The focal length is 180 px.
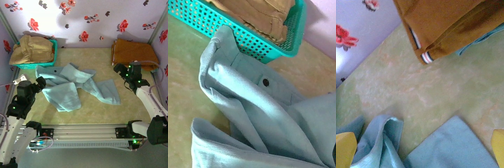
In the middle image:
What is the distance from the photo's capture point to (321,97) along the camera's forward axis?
1.119 feet

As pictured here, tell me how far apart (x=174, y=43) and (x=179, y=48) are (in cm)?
1.6

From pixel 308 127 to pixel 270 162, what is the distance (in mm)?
103

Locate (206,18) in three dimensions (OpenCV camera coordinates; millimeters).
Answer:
(-94, -134, 355)

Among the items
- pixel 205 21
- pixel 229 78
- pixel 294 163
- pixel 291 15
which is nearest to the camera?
pixel 294 163

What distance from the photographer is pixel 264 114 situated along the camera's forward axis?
1.042ft

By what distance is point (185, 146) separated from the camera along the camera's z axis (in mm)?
285

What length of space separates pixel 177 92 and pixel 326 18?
48.4 cm

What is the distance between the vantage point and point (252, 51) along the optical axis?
0.391 m

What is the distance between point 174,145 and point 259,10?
12.63 inches

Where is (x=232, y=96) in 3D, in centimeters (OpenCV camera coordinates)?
(-3.7, 2.4, 33.1)

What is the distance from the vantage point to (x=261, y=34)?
1.224ft

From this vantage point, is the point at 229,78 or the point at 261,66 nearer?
the point at 229,78

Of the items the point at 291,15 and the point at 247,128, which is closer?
the point at 247,128

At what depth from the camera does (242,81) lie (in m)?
0.312

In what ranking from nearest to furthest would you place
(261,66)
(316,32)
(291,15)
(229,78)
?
(229,78), (261,66), (291,15), (316,32)

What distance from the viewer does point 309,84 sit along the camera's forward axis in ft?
1.644

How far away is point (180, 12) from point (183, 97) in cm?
18.9

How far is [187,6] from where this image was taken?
34.5 centimetres

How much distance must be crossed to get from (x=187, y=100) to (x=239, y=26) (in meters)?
0.169

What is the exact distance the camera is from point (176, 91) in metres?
0.322

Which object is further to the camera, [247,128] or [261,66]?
[261,66]

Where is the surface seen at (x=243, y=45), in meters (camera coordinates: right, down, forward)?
(-0.019, -0.084, 0.385)
